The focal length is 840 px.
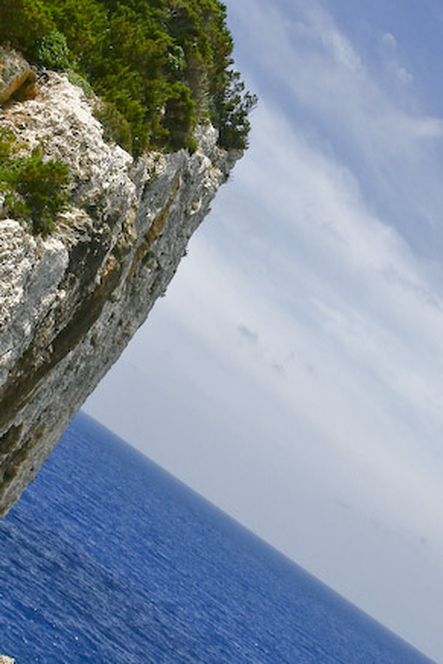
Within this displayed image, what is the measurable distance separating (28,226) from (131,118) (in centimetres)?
583

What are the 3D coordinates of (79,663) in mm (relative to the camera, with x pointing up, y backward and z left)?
(-25885, -66250, 11229)

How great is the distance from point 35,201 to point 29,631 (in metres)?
56.7

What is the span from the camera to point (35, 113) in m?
17.3

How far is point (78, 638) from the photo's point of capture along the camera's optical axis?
71869mm

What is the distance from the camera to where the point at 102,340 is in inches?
936

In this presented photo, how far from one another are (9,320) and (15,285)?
73 centimetres

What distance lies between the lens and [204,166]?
2607 cm

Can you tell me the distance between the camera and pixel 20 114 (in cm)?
1716

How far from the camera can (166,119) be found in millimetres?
23679

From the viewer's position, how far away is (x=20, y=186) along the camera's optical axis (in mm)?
16014

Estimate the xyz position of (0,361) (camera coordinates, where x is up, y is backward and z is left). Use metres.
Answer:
(-0.58, -16.40, 4.41)

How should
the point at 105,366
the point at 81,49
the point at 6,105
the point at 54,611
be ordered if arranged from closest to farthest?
1. the point at 6,105
2. the point at 81,49
3. the point at 105,366
4. the point at 54,611

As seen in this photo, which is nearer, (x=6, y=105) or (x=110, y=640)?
(x=6, y=105)

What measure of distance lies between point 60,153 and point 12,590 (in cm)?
6329

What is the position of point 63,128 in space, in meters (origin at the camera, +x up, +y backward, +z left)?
(4.29, -17.24, 3.34)

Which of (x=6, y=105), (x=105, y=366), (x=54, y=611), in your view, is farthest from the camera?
(x=54, y=611)

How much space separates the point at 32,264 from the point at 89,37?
7540 mm

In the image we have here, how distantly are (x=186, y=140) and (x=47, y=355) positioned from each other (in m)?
8.60

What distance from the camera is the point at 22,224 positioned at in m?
15.9

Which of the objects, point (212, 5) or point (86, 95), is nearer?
point (86, 95)

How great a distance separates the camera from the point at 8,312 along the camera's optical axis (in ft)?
52.2

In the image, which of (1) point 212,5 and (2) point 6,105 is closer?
(2) point 6,105
